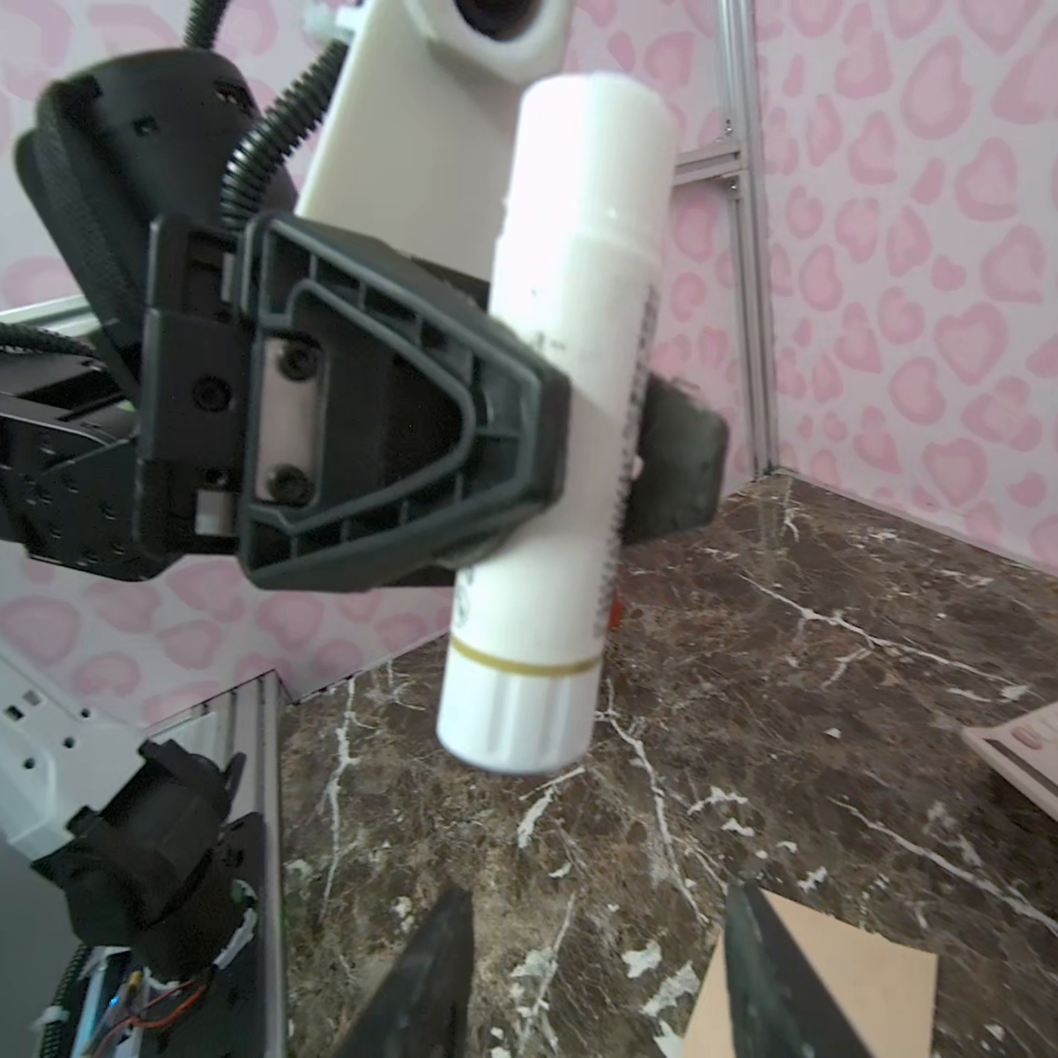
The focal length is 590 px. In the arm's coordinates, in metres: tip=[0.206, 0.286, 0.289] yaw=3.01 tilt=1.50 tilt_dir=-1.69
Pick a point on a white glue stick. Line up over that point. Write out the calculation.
White glue stick: pixel (577, 229)
Going straight down, the gripper lands at: (587, 869)
Offset right in the image: about 0.016 m
Offset up in the image: about 0.030 m
Image right, in the arm's axes = (cos(yaw), sin(yaw)) = (cos(3.01), sin(3.01)) = (-0.991, 0.131)
Image up, in the arm's axes = (-sin(yaw), cos(yaw)) = (-0.131, -0.991)
Move = offset right * image right + offset up * image up = 0.016 * (-0.991, 0.131) + 0.030 * (-0.131, -0.991) = (-0.020, -0.028) m
Goal = tip + move = (0.206, 0.286) + (-0.020, -0.028) = (0.186, 0.258) m
Length of the move = sqrt((-0.020)^2 + (-0.028)^2) = 0.034 m
Lined up to begin with (within 0.02 m)? 0.034 >= 0.02, so no
